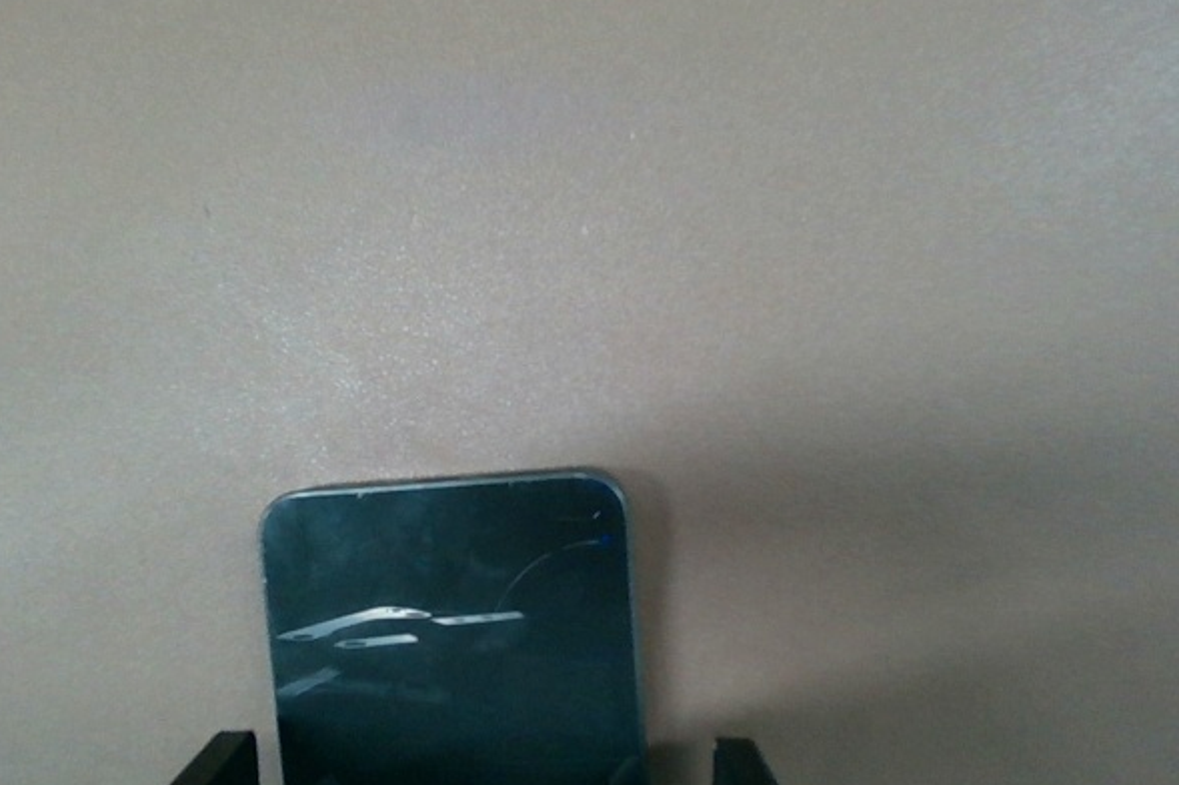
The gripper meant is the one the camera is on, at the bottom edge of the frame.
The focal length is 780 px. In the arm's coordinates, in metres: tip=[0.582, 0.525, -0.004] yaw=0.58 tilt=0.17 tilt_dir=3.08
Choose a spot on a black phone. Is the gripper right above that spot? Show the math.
Black phone: pixel (451, 621)
Where the gripper would land: (492, 755)
Error right in the picture ≈ -0.005 m
Error up in the picture ≈ 0.031 m
Picture right, in the arm's axes = (cos(yaw), sin(yaw)) = (cos(0.58), sin(0.58)) = (0.836, 0.548)
Picture up, in the arm's axes = (-sin(yaw), cos(yaw)) = (-0.548, 0.836)
Move = error right × picture right + error up × picture up = -0.005 × (0.836, 0.548) + 0.031 × (-0.548, 0.836) = (-0.021, 0.023) m
Goal = tip + move = (0.582, 0.525) + (-0.021, 0.023) = (0.561, 0.548) m
Distance to move = √((-0.021)² + 0.023²) = 0.031 m
Lined up (within 0.02 m)? 0.031 ≥ 0.02, so no
